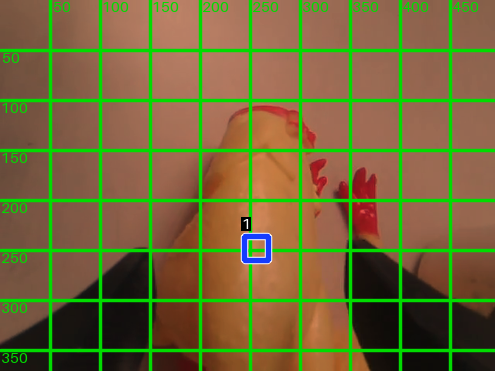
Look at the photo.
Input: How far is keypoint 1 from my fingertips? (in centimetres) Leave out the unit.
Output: 1.1
